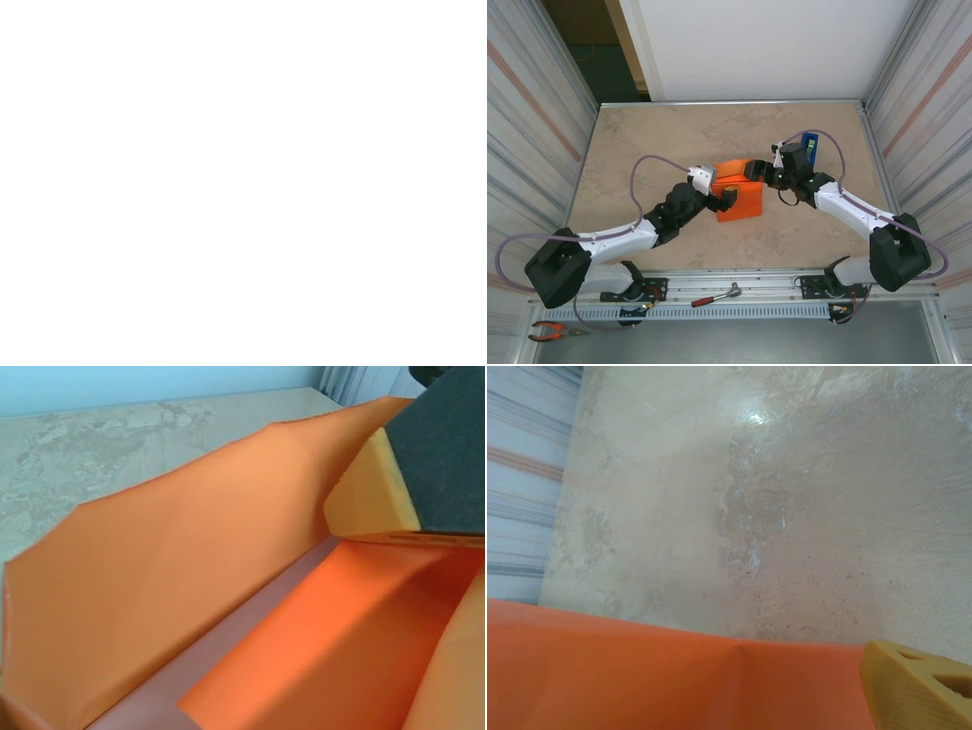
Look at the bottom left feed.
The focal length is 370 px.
**How far forward along the tool axis does the plain matte orange paper sheet located at x=179, y=580 sit relative to the gripper's fingertips? In centimetres, please.**
1.3 centimeters

**Check: the plain matte orange paper sheet located at x=179, y=580 lies to the left of the end effector? Answer yes or no.**
yes

